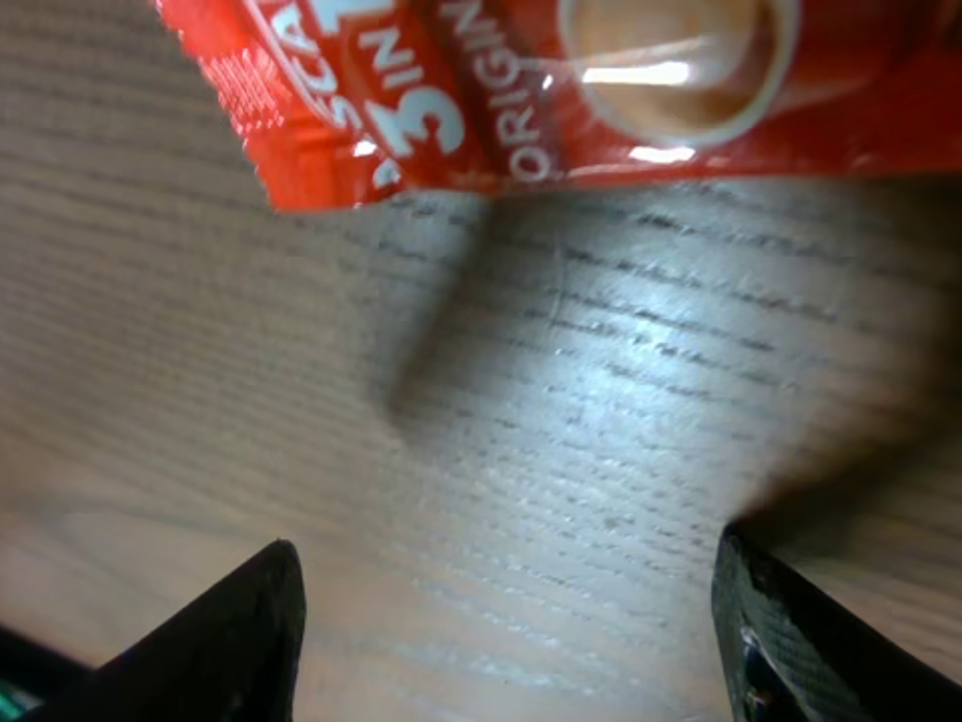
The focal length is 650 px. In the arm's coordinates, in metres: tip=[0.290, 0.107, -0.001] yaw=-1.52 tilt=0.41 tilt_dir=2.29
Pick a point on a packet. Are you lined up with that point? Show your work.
Packet: at (482, 97)
Going straight down, the gripper lands at: (531, 514)
Offset right in the picture ≈ -0.002 m
Offset up in the picture ≈ 0.069 m
Picture right, in the arm's axes = (cos(yaw), sin(yaw)) = (cos(-1.52), sin(-1.52)) = (0.051, -0.999)
Picture up, in the arm's axes = (-sin(yaw), cos(yaw)) = (0.999, 0.051)
Move = offset right * picture right + offset up * picture up = -0.002 * (0.051, -0.999) + 0.069 * (0.999, 0.051) = (0.069, 0.006) m
Target = tip + move = (0.290, 0.107) + (0.069, 0.006) = (0.359, 0.113) m
Distance to move = sqrt(0.069^2 + 0.006^2) = 0.069 m
Lined up (within 0.02 m)? 0.069 >= 0.02, so no
